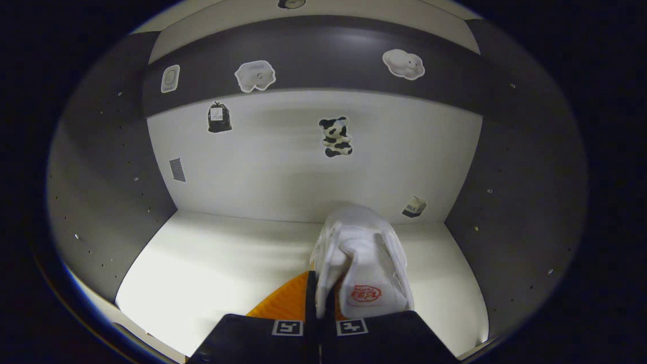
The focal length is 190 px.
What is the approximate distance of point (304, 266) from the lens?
19.7 centimetres

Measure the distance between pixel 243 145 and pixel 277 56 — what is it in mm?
127

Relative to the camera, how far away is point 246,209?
0.850 feet

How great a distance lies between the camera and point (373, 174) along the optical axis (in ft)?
0.725

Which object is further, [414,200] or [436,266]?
[414,200]

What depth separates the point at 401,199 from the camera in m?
0.240

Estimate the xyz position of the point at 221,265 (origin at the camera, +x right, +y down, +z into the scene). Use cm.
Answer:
(-13.1, 12.0, 18.3)

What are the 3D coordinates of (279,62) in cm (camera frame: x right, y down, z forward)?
(-4.4, -14.4, 14.9)

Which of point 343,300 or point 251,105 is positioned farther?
point 251,105

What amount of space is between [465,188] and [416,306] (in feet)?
0.644

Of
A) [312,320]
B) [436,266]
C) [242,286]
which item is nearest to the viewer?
[312,320]

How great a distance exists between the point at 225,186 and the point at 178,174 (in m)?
0.097

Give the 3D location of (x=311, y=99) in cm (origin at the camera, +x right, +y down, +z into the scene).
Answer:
(-1.2, -9.9, 17.4)

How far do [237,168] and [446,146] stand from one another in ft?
0.906

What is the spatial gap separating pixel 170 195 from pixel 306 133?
0.940 feet

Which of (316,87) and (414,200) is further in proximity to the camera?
(414,200)

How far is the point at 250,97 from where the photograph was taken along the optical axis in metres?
0.171

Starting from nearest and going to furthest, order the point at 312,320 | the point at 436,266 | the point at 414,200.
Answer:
the point at 312,320 → the point at 436,266 → the point at 414,200

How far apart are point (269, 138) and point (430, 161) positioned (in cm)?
20.3

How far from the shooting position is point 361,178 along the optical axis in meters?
0.224

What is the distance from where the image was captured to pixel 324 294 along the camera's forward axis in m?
0.092

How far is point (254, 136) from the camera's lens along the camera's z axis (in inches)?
7.73

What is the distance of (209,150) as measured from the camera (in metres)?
0.206
